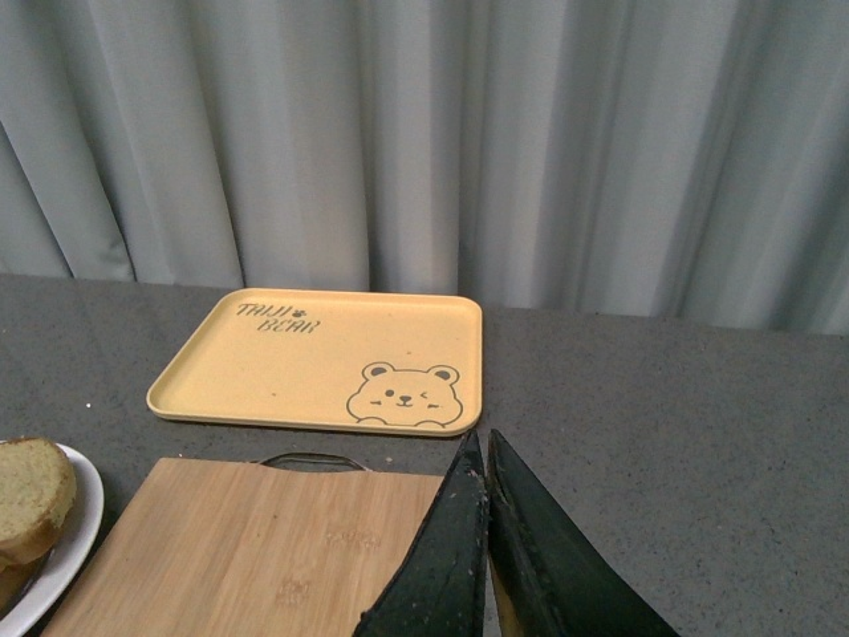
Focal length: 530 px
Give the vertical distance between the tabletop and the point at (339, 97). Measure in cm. It's 24.0 cm up.
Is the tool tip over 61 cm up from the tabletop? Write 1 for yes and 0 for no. 0
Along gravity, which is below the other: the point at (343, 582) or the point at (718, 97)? It's the point at (343, 582).
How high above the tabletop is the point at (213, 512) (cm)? Its height is 1.7 cm.
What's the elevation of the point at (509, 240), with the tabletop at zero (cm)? It's 7.9 cm up.
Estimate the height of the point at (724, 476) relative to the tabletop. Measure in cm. It's 0.0 cm up.
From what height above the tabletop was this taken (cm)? The camera is at 33.2 cm.
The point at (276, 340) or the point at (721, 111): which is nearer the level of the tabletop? The point at (276, 340) is lower.
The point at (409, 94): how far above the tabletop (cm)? Its height is 24.4 cm.
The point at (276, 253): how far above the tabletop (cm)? It's 5.7 cm up.
